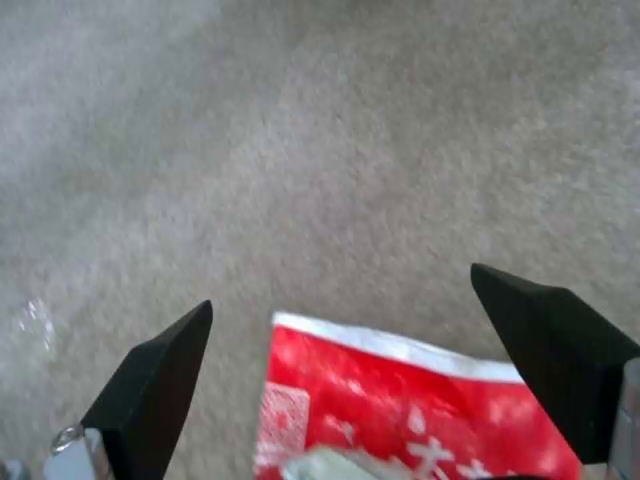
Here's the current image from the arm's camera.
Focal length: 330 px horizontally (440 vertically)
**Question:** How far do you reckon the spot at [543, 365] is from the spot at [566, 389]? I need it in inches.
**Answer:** 0.3in

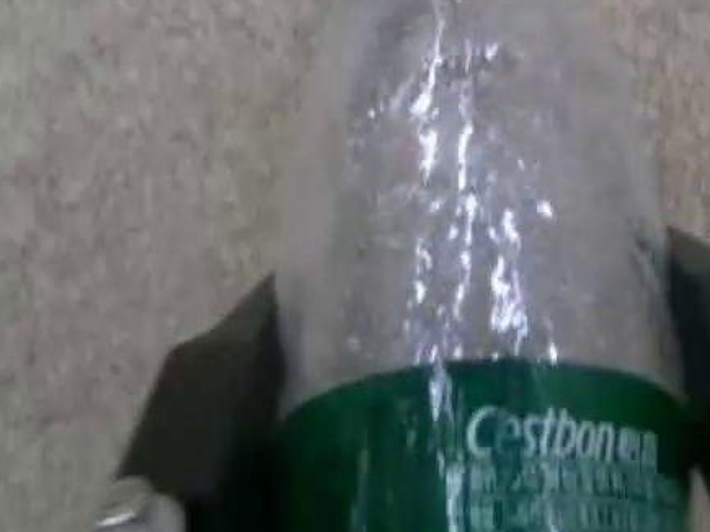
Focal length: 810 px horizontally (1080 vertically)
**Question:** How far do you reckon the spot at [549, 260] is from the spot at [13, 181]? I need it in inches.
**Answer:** 4.1in

